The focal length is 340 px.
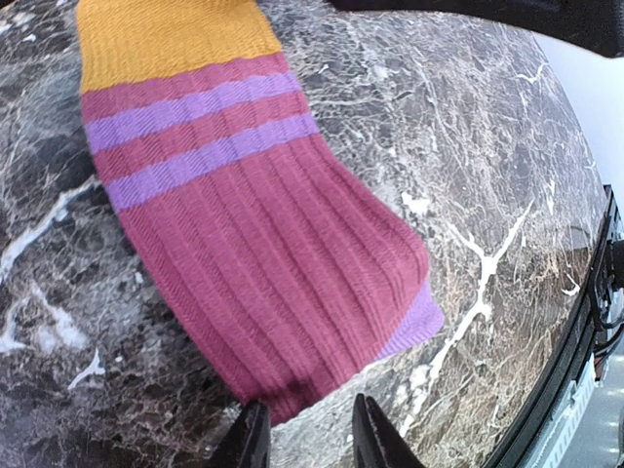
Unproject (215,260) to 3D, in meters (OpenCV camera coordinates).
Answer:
(-0.026, 0.007, 0.096)

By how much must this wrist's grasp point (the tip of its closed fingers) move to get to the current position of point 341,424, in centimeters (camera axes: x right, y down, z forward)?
(1.4, 2.7, 3.4)

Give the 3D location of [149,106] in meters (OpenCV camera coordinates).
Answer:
(-0.048, -0.040, 0.092)

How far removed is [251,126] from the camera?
114 millimetres

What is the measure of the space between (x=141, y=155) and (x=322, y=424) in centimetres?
11.9

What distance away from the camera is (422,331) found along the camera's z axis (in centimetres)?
13.2

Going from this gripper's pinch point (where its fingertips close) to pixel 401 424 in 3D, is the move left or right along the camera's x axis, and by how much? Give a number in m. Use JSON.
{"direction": "right", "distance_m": 0.044}

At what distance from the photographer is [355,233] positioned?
0.11 meters

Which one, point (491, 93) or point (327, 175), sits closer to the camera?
point (327, 175)

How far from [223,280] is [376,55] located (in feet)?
0.52

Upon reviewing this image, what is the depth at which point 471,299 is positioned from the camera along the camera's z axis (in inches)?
6.76

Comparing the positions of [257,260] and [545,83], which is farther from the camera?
[545,83]

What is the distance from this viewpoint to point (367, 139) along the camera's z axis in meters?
0.16

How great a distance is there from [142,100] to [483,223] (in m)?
0.19

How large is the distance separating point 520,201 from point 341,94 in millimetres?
165

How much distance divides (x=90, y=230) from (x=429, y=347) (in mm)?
156

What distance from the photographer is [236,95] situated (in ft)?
0.36

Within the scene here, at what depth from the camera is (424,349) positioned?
150 millimetres

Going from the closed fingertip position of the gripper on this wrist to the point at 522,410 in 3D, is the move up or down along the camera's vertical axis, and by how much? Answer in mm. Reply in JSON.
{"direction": "down", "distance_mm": 75}

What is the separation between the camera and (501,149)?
0.22 metres

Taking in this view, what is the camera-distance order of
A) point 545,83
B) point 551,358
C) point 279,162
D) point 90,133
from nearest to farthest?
point 90,133 → point 279,162 → point 551,358 → point 545,83

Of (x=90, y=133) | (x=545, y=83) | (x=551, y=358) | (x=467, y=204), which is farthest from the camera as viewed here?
(x=545, y=83)

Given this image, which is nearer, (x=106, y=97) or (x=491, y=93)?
(x=106, y=97)

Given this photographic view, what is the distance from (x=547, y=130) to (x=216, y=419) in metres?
0.39

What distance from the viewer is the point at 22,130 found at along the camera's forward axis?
0.294 ft

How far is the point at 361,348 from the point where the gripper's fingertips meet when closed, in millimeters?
29

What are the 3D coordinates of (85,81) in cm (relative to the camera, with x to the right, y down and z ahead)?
(-6.8, -4.8, 8.1)
